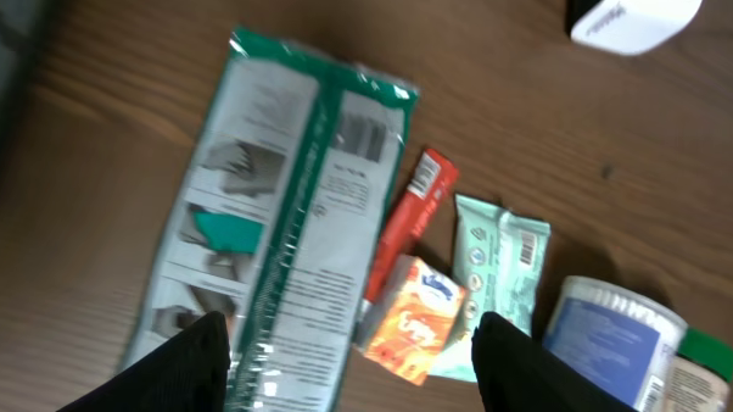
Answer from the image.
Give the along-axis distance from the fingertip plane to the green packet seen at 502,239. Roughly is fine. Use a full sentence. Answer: Along where the gripper points, the separation between its tips and the green packet seen at 502,239 is 0.18 meters.
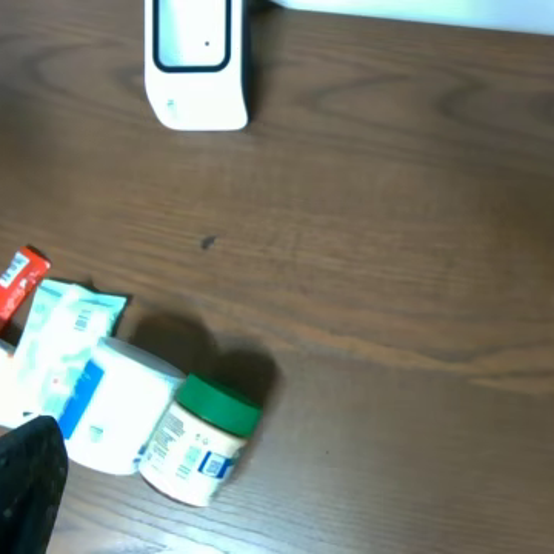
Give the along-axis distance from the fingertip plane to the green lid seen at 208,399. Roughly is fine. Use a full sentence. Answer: Along where the gripper points, the separation between its tips and the green lid seen at 208,399 is 0.23 meters.
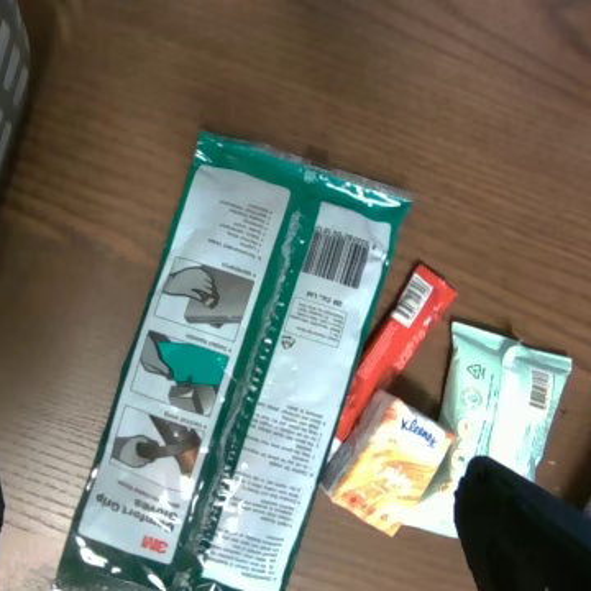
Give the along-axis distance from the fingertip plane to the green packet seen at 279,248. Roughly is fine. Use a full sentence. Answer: Along where the gripper points, the separation between its tips and the green packet seen at 279,248 is 0.23 meters.
